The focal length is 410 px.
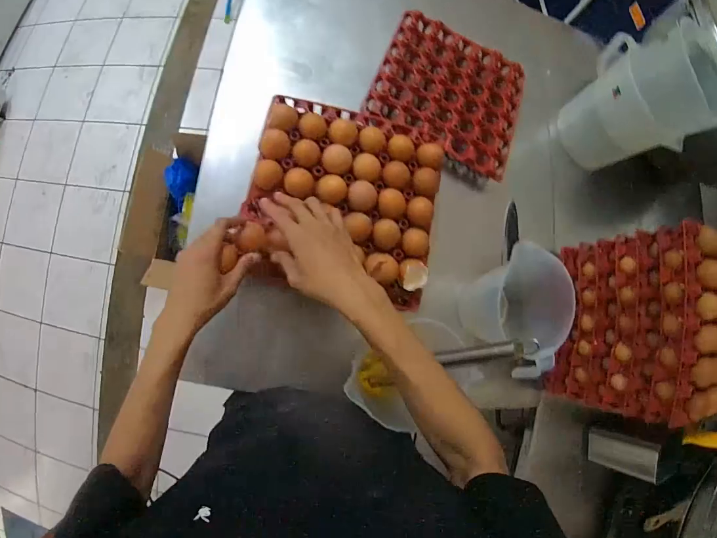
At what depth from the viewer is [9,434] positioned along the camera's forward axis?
1.150 metres

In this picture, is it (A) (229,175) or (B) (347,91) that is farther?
(B) (347,91)

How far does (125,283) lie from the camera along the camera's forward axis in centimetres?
119.3

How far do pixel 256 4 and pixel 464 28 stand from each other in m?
1.429

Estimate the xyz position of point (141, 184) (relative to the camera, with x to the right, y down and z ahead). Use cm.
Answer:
(-72.2, -27.9, 119.4)

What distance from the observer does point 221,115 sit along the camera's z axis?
25.81 inches

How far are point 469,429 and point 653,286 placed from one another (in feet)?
1.246

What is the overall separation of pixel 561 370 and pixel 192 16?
189.5 centimetres

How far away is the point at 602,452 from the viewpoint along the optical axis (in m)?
0.662

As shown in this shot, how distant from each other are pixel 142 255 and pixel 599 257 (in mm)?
1231

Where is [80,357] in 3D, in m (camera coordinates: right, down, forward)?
(-1.041, 0.367, 1.253)

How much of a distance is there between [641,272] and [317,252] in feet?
1.634

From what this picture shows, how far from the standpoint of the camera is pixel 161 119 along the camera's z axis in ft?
4.503

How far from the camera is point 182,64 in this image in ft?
4.648

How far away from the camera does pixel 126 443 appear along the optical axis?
0.346m

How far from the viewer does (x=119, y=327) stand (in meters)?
1.205

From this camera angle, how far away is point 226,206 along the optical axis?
644 mm

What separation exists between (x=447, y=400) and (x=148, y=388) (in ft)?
1.003

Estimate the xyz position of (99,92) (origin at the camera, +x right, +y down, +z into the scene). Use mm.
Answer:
(-1054, -725, 1305)
